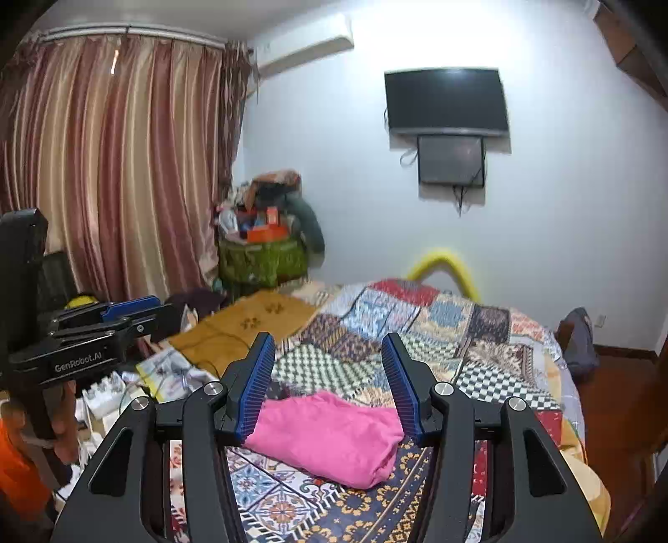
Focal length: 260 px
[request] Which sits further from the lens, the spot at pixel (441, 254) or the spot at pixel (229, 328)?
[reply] spot at pixel (441, 254)
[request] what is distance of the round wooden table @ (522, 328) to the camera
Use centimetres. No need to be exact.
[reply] no round wooden table visible
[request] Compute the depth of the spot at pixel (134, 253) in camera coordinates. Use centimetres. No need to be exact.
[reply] 131
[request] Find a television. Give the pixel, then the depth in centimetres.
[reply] (446, 102), 111 cm
